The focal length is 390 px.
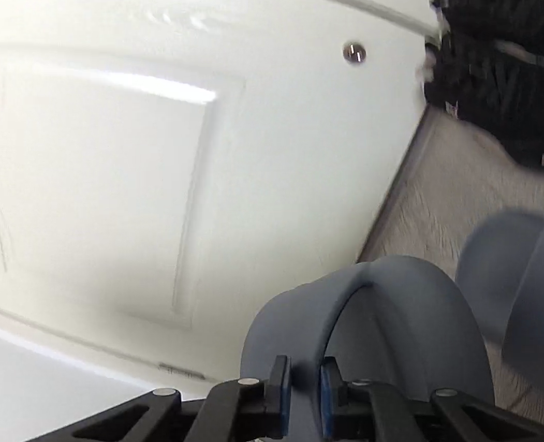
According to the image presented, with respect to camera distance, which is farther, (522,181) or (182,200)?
(182,200)

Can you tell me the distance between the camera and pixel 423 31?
46.5 centimetres

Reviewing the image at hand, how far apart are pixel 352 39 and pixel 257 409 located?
518 millimetres

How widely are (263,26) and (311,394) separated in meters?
0.507

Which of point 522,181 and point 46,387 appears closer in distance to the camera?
point 522,181

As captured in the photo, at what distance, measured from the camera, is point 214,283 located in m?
0.729

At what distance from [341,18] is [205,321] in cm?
63.0

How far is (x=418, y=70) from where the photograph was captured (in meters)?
0.495

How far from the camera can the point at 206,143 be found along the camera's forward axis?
0.594 metres

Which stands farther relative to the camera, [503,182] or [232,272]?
[232,272]

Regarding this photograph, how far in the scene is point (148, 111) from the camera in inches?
22.79

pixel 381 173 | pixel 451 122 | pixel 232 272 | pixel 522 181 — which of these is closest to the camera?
pixel 522 181

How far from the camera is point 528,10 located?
22.2cm

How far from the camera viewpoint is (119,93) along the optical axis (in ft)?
1.865

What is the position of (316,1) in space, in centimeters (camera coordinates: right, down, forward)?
(5.4, -30.9, 46.9)

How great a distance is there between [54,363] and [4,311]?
0.229m

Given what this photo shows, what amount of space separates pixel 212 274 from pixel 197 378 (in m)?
0.344

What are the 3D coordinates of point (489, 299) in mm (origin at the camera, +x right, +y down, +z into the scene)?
(164, 57, 251)

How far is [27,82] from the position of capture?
1.859 feet

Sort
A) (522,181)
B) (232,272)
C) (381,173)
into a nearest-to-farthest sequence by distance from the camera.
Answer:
(522,181), (381,173), (232,272)

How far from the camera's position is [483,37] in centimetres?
26.7

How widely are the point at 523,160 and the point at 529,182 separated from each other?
25mm

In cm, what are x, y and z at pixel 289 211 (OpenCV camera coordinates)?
(2.8, -1.6, 63.5)
